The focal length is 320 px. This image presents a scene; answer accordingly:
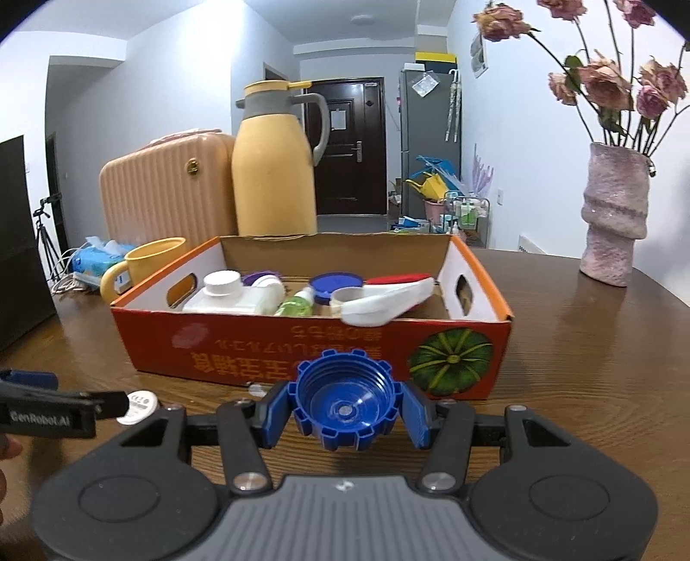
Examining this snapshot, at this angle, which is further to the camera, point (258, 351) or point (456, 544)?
point (258, 351)

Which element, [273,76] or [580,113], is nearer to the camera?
[580,113]

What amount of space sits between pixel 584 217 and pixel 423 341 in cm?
47.3

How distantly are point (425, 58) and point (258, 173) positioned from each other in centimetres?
295.7

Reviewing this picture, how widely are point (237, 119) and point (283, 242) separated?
2.666 metres

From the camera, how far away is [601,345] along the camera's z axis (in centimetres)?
27.0

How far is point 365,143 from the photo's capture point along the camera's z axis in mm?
4024

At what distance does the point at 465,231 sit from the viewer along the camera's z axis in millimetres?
1897

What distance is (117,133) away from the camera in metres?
2.335

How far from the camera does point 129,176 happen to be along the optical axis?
458mm

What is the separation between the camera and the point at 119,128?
7.574 feet

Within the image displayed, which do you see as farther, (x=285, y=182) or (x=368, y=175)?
(x=368, y=175)

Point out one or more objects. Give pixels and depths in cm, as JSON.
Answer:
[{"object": "large blue ribbed cap", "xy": [345, 399], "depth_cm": 14.2}, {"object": "pink vase", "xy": [613, 216], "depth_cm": 36.4}]

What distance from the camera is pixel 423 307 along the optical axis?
1.177ft

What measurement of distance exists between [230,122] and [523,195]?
2319 millimetres

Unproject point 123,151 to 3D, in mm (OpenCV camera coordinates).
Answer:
(-2316, -1664, 2426)

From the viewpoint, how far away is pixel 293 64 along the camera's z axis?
343.4 cm

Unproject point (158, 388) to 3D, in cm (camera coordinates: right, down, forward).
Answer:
(-16.4, 6.7, 24.1)
